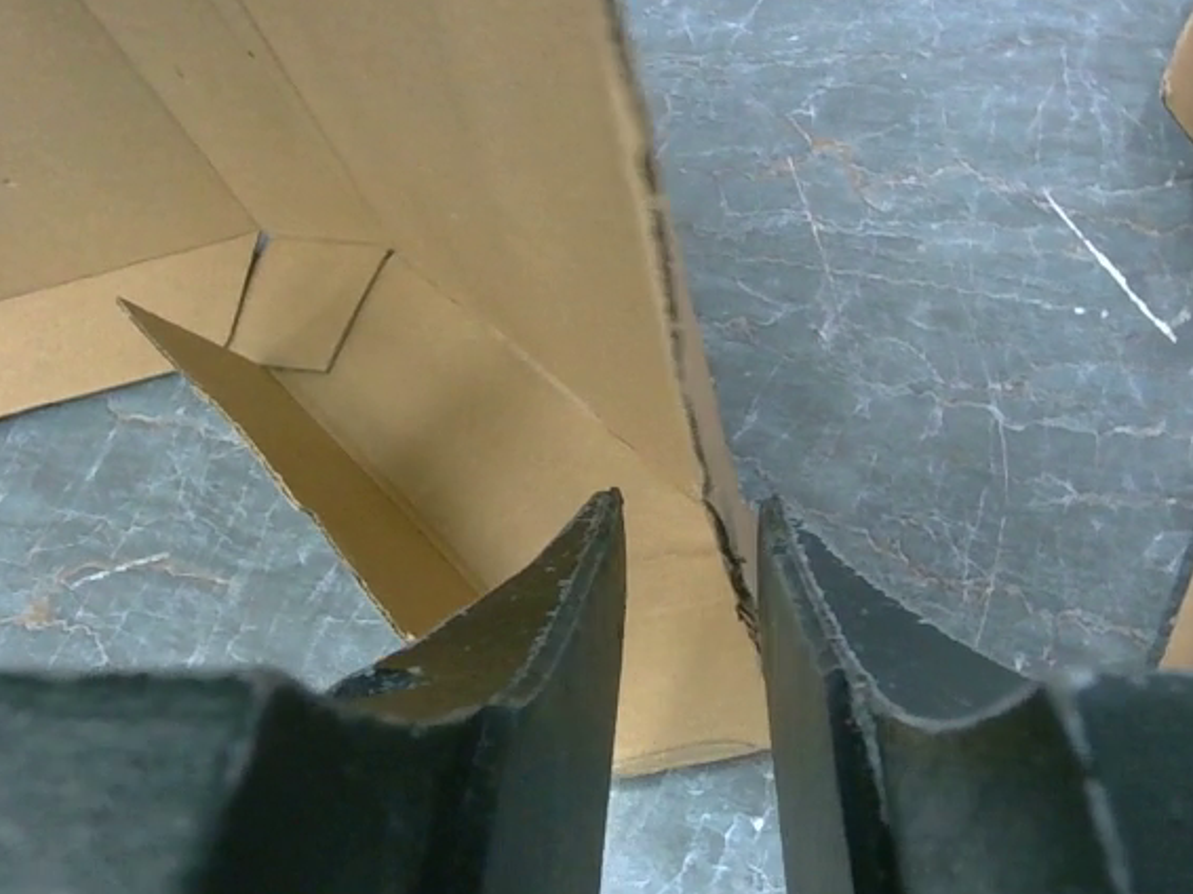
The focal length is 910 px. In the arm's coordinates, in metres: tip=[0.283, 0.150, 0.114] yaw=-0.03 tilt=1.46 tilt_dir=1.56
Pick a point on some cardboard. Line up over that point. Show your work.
Cardboard: at (135, 76)
Going straight down, the gripper lands at: (760, 685)
Offset right in the picture ~ -0.185 m
Offset up in the picture ~ 0.177 m
Picture right, in the arm's axes = (cos(yaw), sin(yaw)) = (cos(-0.03), sin(-0.03)) = (1.000, -0.030)
Picture up, in the arm's axes = (-sin(yaw), cos(yaw)) = (0.030, 1.000)
Move = offset right * picture right + offset up * picture up = -0.185 * (1.000, -0.030) + 0.177 * (0.030, 1.000) = (-0.180, 0.183) m
Goal = tip + move = (0.283, 0.150) + (-0.180, 0.183) = (0.103, 0.333) m
Distance to move = sqrt((-0.180)**2 + 0.183**2) = 0.257 m
Lined up already (within 0.02 m)? 0.257 >= 0.02, so no
